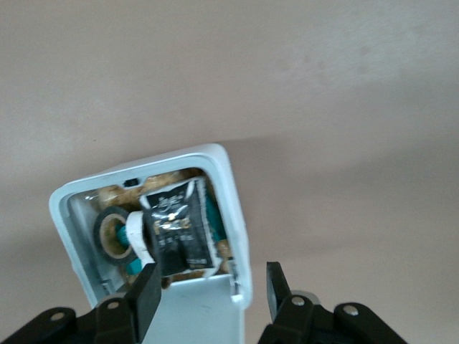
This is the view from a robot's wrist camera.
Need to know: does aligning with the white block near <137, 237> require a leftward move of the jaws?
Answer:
Yep
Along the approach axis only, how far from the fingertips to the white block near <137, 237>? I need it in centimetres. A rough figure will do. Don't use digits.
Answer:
Seven centimetres
